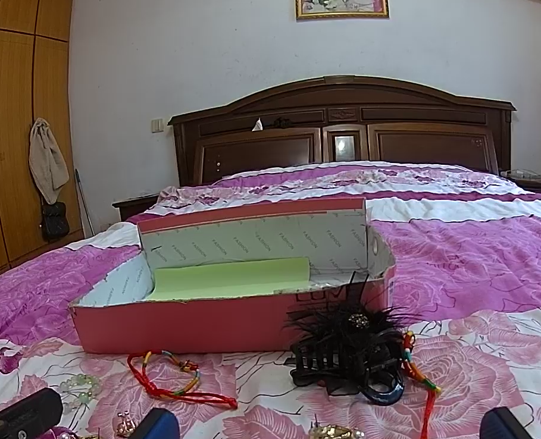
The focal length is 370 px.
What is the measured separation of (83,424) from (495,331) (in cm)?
30.2

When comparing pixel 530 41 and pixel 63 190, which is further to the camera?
pixel 63 190

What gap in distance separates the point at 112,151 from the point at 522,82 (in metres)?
2.698

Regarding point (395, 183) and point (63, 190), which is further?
point (63, 190)

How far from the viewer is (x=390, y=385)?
0.188 m

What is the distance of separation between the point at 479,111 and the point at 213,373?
219.7 cm

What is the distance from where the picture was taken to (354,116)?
6.644 ft

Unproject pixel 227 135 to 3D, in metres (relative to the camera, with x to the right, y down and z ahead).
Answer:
(-0.263, -0.501, 2.127)

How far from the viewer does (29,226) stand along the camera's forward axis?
196.4 cm

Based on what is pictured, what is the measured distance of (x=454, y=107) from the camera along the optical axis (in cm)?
189.3

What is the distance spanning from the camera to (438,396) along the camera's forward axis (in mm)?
169

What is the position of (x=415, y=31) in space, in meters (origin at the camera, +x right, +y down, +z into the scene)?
(0.797, -1.200, 1.891)

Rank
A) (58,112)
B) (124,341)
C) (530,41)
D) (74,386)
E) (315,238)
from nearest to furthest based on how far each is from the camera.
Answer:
(74,386) → (124,341) → (315,238) → (530,41) → (58,112)

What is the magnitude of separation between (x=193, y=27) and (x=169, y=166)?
0.943m

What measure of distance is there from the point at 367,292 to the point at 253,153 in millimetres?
1904

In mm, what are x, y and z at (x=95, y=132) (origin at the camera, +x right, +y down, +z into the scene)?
(-1247, -673, 2357)

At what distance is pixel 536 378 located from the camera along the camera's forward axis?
0.161 m

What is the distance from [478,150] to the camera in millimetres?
1834

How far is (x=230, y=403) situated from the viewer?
7.82 inches

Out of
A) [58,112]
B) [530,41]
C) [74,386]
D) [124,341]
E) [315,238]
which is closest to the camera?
[74,386]

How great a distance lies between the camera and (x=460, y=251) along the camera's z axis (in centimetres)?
41.1

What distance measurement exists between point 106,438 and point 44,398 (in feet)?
0.228

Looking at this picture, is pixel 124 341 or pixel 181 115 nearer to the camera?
pixel 124 341
